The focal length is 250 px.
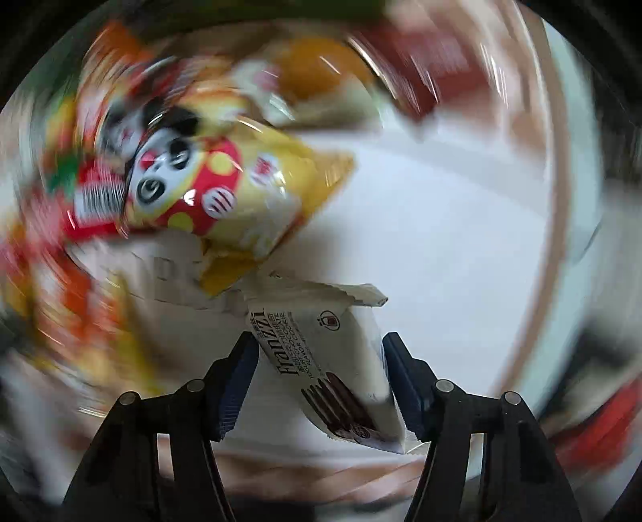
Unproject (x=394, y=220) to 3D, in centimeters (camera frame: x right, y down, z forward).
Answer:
(3.8, -2.7, 12.7)

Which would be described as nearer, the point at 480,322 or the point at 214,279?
the point at 214,279

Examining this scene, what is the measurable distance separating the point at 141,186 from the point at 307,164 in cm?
7.3

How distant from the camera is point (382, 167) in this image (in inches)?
4.69

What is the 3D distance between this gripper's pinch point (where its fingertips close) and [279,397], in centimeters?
6.8

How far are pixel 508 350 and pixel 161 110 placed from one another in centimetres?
27.8

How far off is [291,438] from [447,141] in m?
0.24

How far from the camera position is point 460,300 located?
0.14 m

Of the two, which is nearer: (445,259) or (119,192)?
(119,192)

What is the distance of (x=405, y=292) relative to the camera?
13.8 cm

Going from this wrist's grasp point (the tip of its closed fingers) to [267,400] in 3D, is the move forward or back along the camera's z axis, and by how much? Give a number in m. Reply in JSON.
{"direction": "forward", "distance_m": 0.030}

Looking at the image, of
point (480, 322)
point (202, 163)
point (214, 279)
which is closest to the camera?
point (202, 163)

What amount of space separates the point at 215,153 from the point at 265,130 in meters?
0.02

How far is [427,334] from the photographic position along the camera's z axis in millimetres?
146

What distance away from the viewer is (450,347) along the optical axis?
5.88 inches

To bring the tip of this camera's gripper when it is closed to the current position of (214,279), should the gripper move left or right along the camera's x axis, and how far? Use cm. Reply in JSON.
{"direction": "left", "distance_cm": 5.1}

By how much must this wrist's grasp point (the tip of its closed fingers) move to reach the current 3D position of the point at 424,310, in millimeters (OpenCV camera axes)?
(61, -13, 12)

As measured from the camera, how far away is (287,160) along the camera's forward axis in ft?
0.31

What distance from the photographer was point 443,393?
66 mm

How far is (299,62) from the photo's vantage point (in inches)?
3.21

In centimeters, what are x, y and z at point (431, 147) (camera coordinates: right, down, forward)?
(6.1, -6.9, 11.6)

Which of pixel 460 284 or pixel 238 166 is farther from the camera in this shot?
pixel 460 284

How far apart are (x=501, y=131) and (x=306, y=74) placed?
12.7cm

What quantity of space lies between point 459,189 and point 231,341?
0.539 feet

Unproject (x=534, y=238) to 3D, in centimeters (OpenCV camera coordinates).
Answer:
(15.3, -2.4, 13.0)

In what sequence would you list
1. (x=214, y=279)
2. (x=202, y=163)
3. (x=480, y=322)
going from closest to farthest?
(x=202, y=163) < (x=214, y=279) < (x=480, y=322)

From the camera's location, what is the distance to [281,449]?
0.580ft
